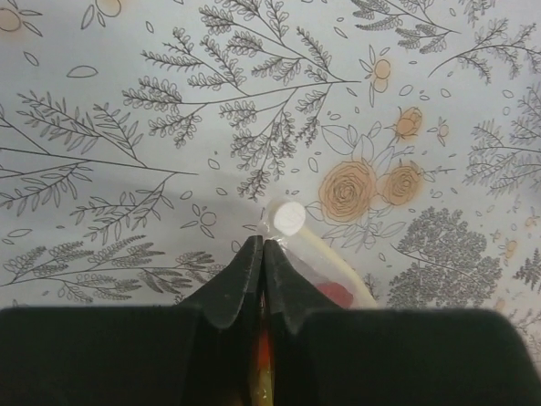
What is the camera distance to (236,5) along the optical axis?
6.29 inches

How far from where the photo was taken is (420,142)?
0.736 ft

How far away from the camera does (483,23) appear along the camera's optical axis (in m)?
0.21

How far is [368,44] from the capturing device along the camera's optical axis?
7.46 inches

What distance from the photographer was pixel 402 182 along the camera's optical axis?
23.0 cm

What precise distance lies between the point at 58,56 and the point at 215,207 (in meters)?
0.10

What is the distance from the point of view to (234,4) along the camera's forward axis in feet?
0.52

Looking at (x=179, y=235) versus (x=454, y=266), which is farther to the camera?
(x=454, y=266)

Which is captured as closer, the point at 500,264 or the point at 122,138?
the point at 122,138

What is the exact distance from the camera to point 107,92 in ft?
0.50

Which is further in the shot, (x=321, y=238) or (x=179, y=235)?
(x=321, y=238)

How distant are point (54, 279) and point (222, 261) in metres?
0.08

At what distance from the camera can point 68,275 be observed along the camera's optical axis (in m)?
0.17

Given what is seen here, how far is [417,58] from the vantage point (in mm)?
204

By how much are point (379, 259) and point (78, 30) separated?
213 millimetres

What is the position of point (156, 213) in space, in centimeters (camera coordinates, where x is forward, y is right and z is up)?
(17.7, -5.7, -0.5)

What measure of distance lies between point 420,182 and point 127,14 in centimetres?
19.2

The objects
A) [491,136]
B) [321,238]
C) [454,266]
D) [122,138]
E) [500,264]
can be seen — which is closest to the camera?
[122,138]

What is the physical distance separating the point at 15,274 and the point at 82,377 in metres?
0.17

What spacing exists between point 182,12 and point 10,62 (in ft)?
0.23

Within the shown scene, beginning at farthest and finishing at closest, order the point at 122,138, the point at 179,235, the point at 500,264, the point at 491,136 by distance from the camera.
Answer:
the point at 500,264
the point at 491,136
the point at 179,235
the point at 122,138

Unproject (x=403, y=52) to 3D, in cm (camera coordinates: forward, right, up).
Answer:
(19.9, 7.4, 8.4)

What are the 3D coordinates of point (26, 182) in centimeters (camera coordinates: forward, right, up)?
(15.2, -10.5, 0.9)
